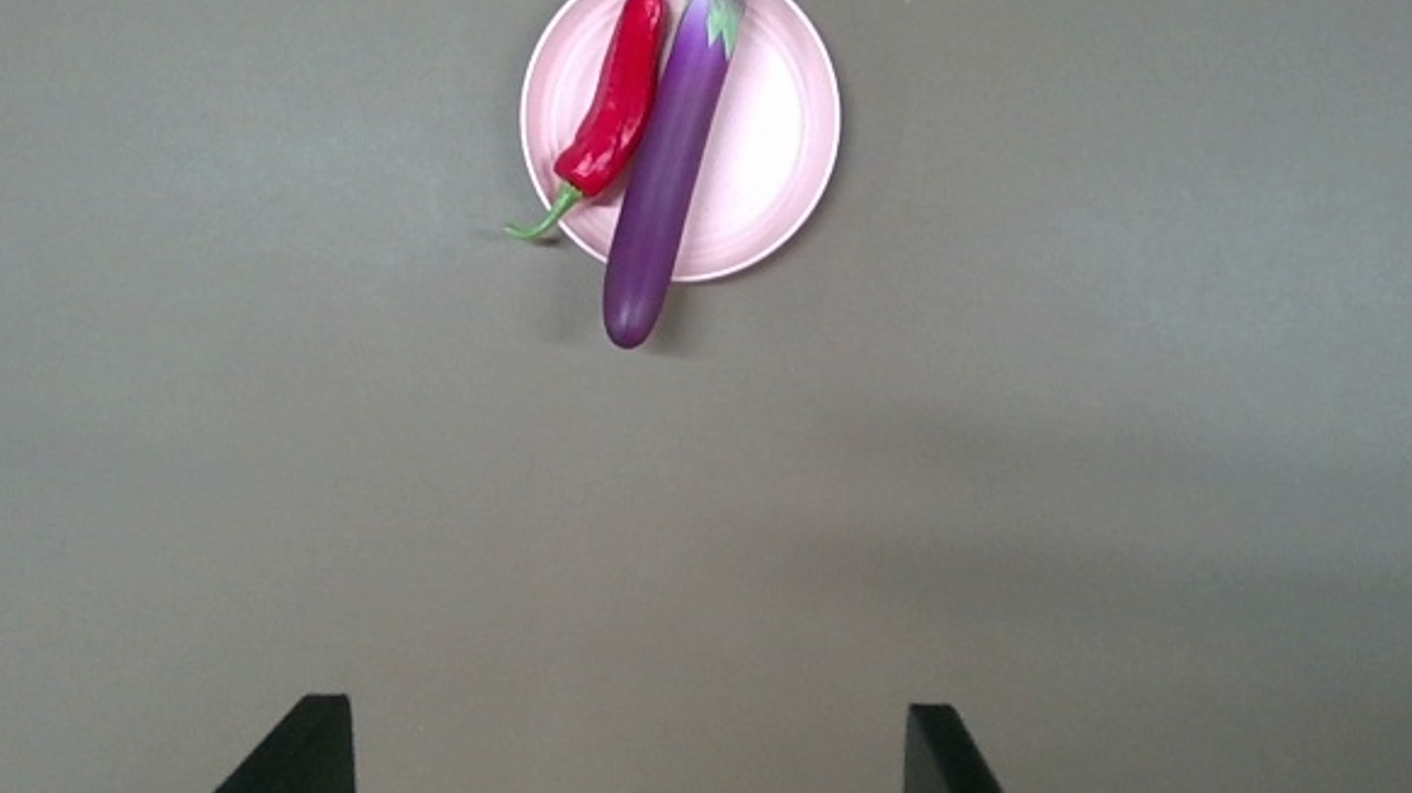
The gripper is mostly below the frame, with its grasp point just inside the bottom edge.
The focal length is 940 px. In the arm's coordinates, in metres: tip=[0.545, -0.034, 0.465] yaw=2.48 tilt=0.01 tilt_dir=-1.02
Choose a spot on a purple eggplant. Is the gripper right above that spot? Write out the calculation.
Purple eggplant: at (668, 161)
Spot straight below the gripper: (683, 438)
Error right in the picture ≈ -0.004 m
Error up in the picture ≈ 0.172 m
Picture right, in the arm's axes = (cos(yaw), sin(yaw)) = (cos(2.48), sin(2.48)) = (-0.789, 0.614)
Picture up, in the arm's axes = (-sin(yaw), cos(yaw)) = (-0.614, -0.789)
Move = error right · picture right + error up · picture up = -0.004 · (-0.789, 0.614) + 0.172 · (-0.614, -0.789) = (-0.102, -0.138) m
Goal = tip + move = (0.545, -0.034) + (-0.102, -0.138) = (0.443, -0.172) m
Length of the move = √((-0.102)² + (-0.138)²) = 0.172 m
Lined up (within 0.02 m)? 0.172 ≥ 0.02, so no
